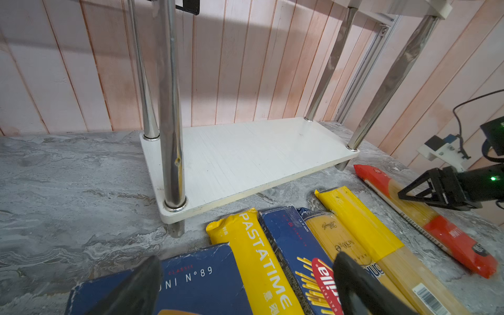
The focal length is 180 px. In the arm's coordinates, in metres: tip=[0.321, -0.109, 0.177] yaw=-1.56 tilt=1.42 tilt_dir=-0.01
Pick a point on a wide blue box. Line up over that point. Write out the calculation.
Wide blue box: pixel (201, 278)
Going straight down, the gripper lands: below the image
Gap right in the image ≈ -0.028 m
Gap up in the image ≈ 0.034 m
Image right, in the arm's axes = (cos(yaw), sin(yaw)) = (cos(-1.56), sin(-1.56)) = (0.011, -1.000)
Image up, in the arm's axes = (-sin(yaw), cos(yaw)) = (1.000, 0.011)
Move = gap right · image right + gap up · image up = -0.028 · (0.011, -1.000) + 0.034 · (1.000, 0.011) = (0.034, 0.028) m
Target = tip + move = (0.321, -0.109) + (0.034, 0.028) = (0.355, -0.081) m
Distance to move = √(0.034² + 0.028²) = 0.044 m
Lined up before the move (within 0.02 m)? 0.044 ≥ 0.02, so no
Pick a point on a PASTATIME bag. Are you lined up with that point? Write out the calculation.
PASTATIME bag: pixel (261, 259)
Going straight down, the gripper lands: below the image
Gap right in the image ≈ 0.044 m
Gap up in the image ≈ 0.074 m
Image right, in the arm's axes = (cos(yaw), sin(yaw)) = (cos(-1.56), sin(-1.56)) = (0.011, -1.000)
Image up, in the arm's axes = (-sin(yaw), cos(yaw)) = (1.000, 0.011)
Move = gap right · image right + gap up · image up = 0.044 · (0.011, -1.000) + 0.074 · (1.000, 0.011) = (0.074, -0.043) m
Target = tip + move = (0.321, -0.109) + (0.074, -0.043) = (0.395, -0.152) m
Distance to move = √(0.074² + (-0.043)²) = 0.086 m
Lined up (within 0.02 m)? 0.086 ≥ 0.02, so no
